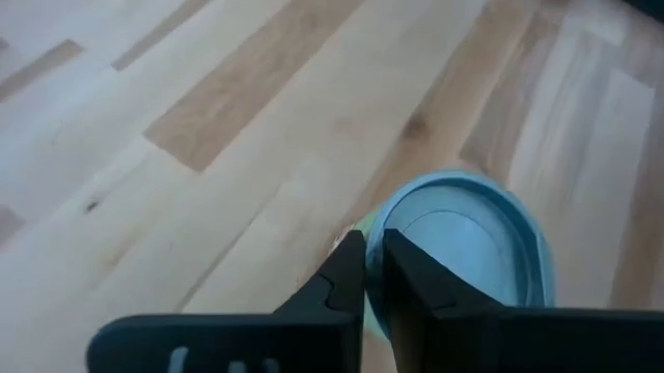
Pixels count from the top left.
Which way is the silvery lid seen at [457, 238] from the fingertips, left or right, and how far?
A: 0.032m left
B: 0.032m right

B

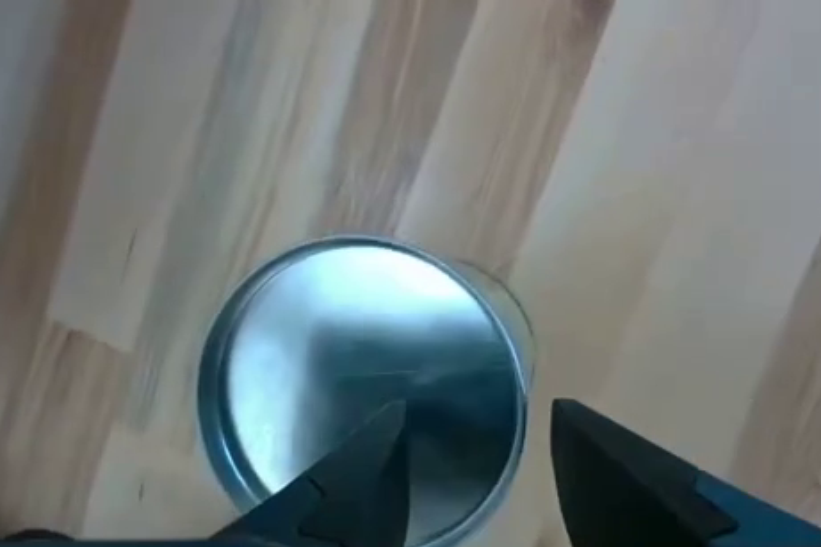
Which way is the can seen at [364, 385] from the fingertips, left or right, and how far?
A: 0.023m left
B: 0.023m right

A

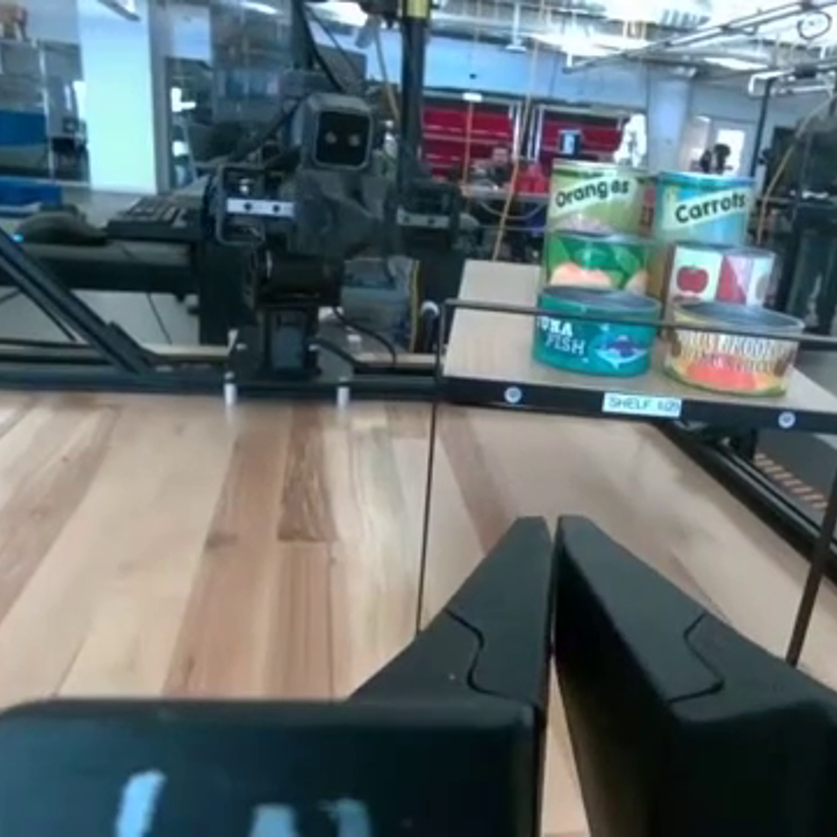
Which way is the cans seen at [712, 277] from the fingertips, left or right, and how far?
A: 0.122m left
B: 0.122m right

B

